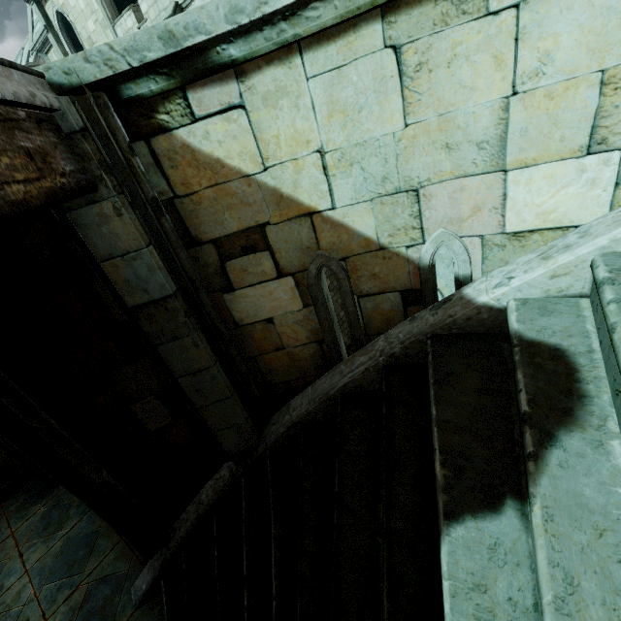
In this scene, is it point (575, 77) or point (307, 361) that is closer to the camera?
point (575, 77)

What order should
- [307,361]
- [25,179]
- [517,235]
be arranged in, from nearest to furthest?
[25,179] → [517,235] → [307,361]

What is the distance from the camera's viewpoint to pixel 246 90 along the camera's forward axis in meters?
2.03

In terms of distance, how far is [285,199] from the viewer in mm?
2379

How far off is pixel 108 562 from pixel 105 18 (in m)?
24.5

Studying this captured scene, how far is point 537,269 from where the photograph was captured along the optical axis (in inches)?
70.5

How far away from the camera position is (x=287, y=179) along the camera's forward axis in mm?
2305

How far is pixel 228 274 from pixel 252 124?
115 centimetres

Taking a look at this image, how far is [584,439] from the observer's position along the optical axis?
1151mm

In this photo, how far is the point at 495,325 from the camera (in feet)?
6.79

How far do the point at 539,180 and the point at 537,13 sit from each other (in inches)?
32.1

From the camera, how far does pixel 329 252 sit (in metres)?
2.57

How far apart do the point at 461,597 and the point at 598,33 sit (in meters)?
2.50

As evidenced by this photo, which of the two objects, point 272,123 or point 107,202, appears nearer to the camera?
point 107,202

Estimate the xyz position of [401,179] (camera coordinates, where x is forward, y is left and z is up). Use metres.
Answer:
(2.16, -0.63, 0.92)

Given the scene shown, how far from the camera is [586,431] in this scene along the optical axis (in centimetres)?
117

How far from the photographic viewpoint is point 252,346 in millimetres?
3072

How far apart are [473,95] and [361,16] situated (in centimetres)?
78

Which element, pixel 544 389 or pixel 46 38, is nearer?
pixel 544 389

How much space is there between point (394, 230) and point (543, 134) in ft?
3.27

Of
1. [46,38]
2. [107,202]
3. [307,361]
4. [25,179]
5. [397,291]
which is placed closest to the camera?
[25,179]

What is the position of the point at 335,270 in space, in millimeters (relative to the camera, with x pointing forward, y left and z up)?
(2598, -207, 337)

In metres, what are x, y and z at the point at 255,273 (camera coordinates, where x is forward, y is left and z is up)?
(2.68, 0.47, 0.32)
